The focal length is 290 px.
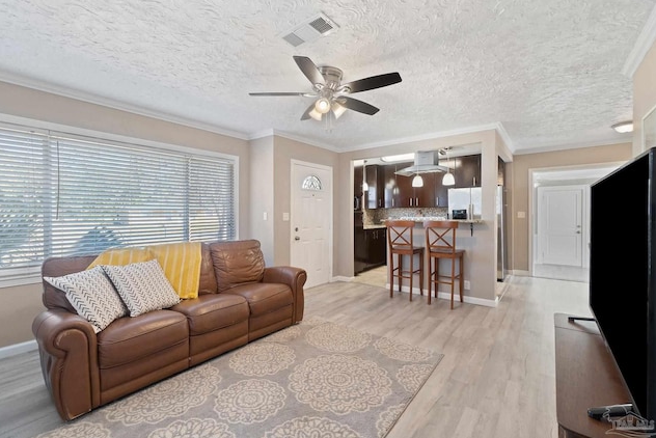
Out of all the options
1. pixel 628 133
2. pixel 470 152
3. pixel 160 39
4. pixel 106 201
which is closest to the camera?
pixel 160 39

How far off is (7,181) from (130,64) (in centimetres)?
156

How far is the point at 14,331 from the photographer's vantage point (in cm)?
271

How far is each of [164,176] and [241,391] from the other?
9.33 ft

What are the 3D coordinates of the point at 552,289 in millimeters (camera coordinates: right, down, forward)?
(3794, 1183, 4940)

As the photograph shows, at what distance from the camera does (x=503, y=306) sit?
4.03 m

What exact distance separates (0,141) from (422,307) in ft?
15.8

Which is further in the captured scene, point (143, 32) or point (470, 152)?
point (470, 152)

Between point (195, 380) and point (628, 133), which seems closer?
point (195, 380)

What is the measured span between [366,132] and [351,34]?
2441mm

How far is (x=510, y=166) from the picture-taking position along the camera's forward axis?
5847 millimetres

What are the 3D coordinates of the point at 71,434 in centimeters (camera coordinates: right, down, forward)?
(-148, 125, 171)

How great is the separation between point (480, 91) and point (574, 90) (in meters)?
0.95

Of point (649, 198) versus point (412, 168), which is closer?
point (649, 198)

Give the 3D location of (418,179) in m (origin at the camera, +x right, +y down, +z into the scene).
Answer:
(1.75, -0.77, 5.66)

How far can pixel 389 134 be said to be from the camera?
4584 mm

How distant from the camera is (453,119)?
3.85 metres

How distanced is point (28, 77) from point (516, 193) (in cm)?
718

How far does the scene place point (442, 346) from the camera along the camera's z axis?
2816 millimetres

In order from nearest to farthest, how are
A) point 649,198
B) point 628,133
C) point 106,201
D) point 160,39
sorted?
point 649,198
point 160,39
point 106,201
point 628,133

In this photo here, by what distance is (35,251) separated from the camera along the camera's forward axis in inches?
111

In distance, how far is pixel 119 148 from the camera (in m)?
3.37

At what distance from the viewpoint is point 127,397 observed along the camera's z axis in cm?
205
